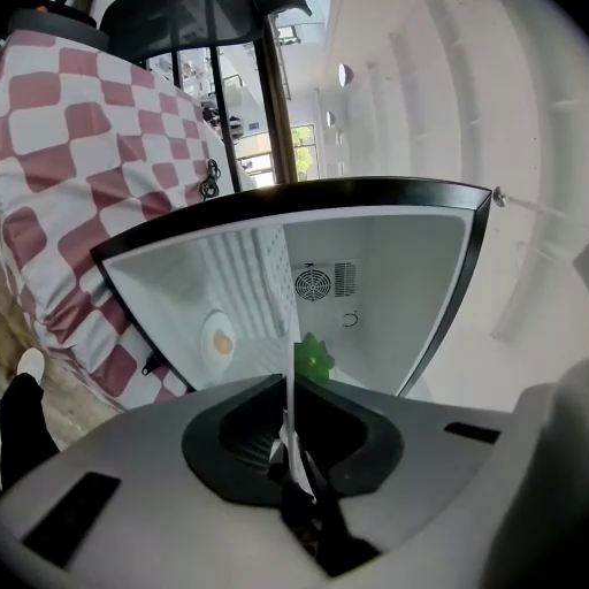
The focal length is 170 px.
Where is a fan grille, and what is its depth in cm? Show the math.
Position in the image: (315, 283)
Endpoints: (307, 300), (318, 269)
Size in pixels = sqrt((318 - 307)^2 + (300 - 269)^2) = 33 px
Actual size: about 7.6 cm
Depth = focal length * actual size / size in pixels = 170 * 7.6 / 33 = 39.2 cm
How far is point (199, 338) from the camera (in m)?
0.341
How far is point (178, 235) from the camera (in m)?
0.132
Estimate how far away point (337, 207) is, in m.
0.113
